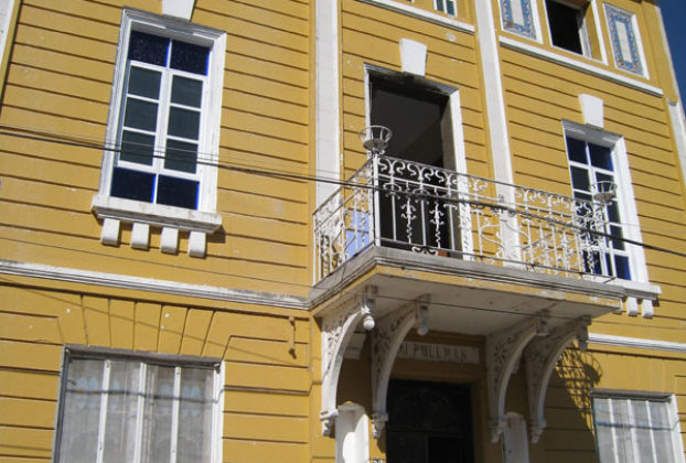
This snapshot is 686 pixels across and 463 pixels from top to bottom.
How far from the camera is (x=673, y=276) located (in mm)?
11367

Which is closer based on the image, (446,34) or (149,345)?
(149,345)

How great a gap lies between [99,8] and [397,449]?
254 inches

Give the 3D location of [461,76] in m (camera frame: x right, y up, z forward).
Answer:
(1.74, 2.28, 10.90)

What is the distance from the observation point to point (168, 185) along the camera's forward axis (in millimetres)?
8641

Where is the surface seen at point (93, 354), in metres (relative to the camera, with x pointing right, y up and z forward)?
(-2.55, -1.25, 7.55)

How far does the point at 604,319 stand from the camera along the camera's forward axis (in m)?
10.4

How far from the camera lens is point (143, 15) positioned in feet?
30.0

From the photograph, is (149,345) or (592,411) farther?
(592,411)

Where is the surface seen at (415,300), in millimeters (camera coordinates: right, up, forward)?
(768, -733, 7871)

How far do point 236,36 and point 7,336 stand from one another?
15.3 feet

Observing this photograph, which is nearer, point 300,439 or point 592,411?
point 300,439

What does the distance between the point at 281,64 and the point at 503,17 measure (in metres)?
4.15

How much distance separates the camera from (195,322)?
8.00 metres

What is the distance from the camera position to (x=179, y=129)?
8.97m

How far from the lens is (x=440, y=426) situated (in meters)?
9.38

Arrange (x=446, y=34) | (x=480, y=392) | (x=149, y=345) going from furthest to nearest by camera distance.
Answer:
(x=446, y=34) > (x=480, y=392) > (x=149, y=345)

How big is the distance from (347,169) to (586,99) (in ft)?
15.6

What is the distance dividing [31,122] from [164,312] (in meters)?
2.56

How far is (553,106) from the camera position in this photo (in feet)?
37.9

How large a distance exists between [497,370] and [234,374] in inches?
129

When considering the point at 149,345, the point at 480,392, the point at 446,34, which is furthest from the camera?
the point at 446,34

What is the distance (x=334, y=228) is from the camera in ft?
27.8
